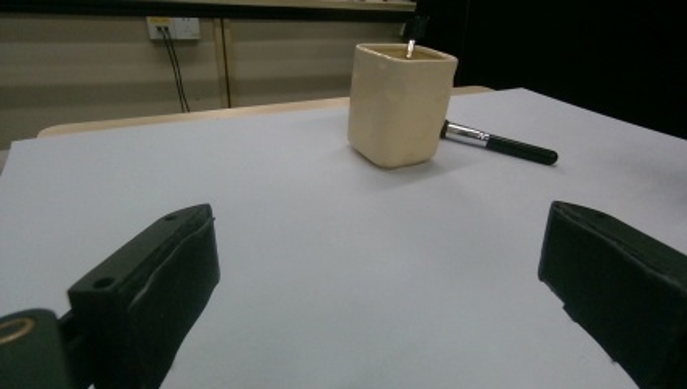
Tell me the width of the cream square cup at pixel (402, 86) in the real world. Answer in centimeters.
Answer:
9.5 centimeters
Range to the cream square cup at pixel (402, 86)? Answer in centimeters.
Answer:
31.0 centimeters
